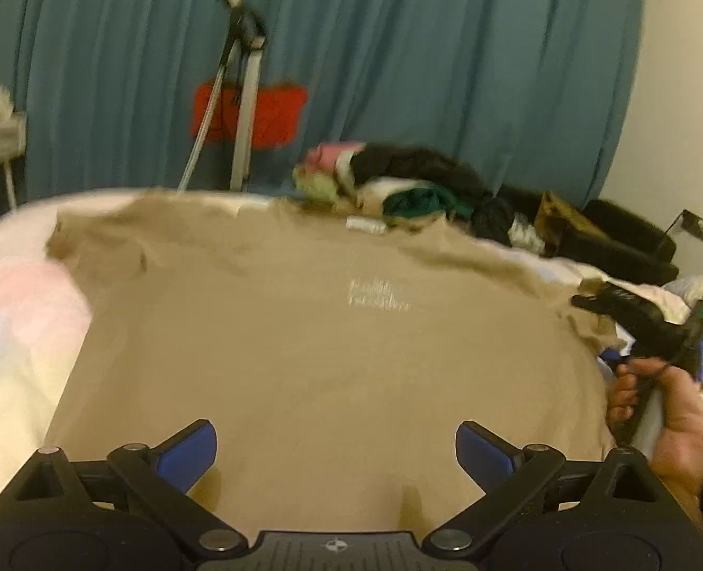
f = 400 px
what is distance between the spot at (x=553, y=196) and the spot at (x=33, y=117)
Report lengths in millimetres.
2224
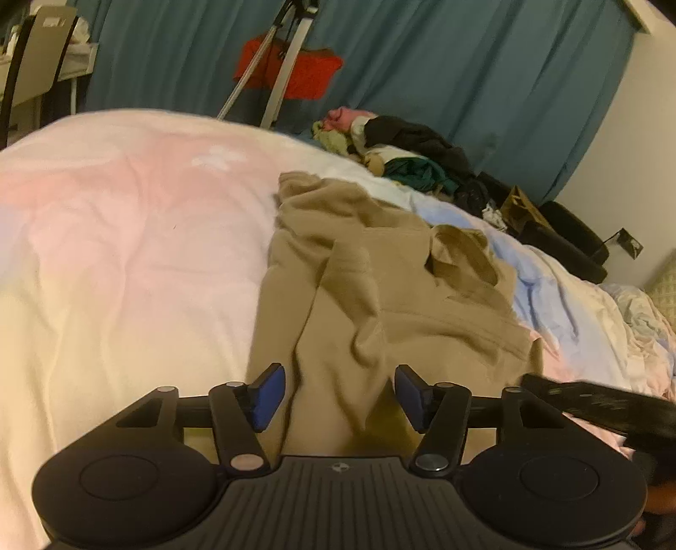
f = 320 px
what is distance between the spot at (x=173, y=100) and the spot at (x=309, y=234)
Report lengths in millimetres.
1325
